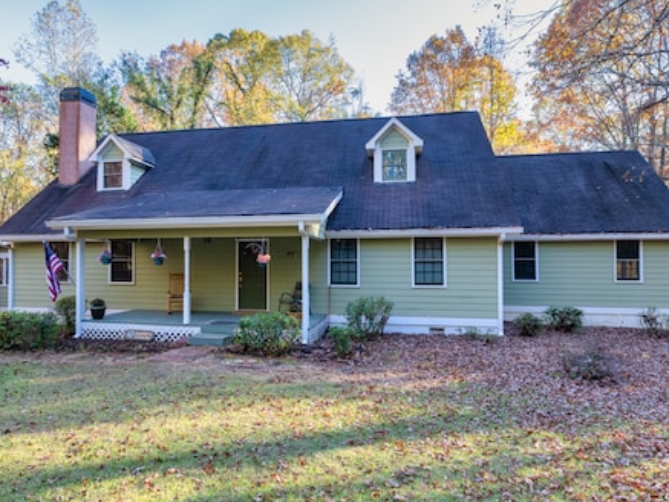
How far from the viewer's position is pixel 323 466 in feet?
13.9

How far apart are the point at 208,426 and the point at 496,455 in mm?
3193

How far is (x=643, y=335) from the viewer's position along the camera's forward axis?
38.0ft

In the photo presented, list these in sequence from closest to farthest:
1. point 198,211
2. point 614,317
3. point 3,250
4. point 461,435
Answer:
point 461,435, point 198,211, point 614,317, point 3,250

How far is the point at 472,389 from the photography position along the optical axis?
702cm

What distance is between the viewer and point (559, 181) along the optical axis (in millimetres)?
14778

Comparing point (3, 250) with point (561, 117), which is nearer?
point (3, 250)

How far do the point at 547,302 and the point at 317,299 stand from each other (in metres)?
6.62

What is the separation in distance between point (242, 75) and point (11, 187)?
44.6ft

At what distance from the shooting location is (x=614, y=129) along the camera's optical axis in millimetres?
21731

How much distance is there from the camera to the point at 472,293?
11.6 m

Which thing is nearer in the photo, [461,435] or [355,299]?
[461,435]

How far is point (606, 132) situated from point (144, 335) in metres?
22.3

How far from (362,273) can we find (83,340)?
726 cm

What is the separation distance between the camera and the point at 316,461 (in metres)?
4.35

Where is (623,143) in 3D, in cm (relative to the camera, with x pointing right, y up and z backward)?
(1337, 501, -2139)

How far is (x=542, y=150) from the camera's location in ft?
80.7

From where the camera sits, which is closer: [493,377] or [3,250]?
[493,377]

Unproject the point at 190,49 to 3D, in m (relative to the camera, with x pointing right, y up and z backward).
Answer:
(-8.60, 11.98, -26.30)

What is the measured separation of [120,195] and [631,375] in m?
14.1

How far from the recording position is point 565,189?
1441 cm

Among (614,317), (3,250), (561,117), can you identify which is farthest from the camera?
(561,117)

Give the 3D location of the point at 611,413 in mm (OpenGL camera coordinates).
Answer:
(3590, -2120, -5972)
